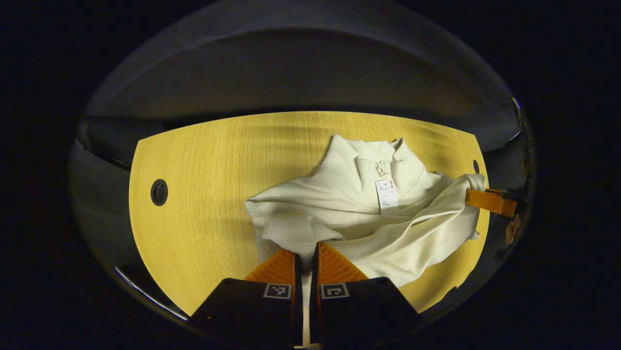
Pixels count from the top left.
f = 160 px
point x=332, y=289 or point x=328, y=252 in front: point x=332, y=289
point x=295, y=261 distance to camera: 4 inches
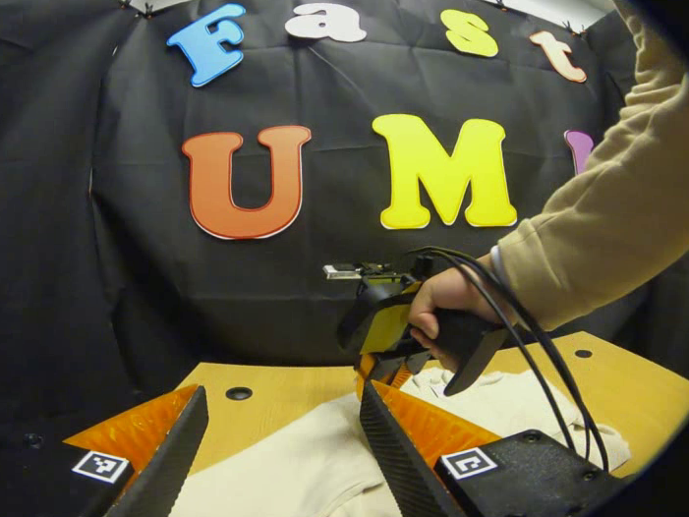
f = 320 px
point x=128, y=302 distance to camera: 25 inches
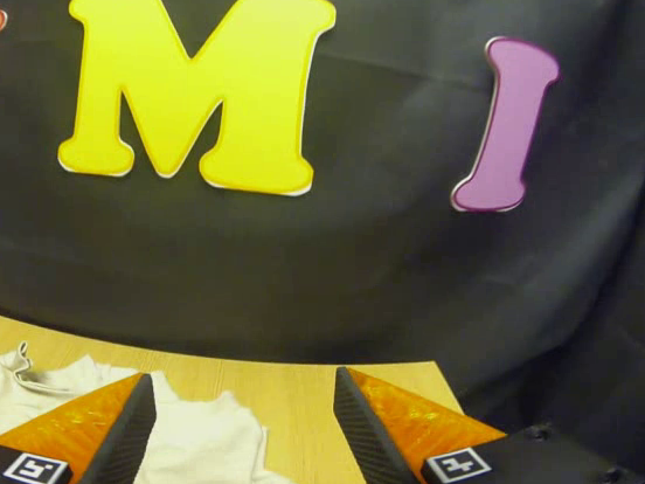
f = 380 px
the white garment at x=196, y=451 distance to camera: 17 inches
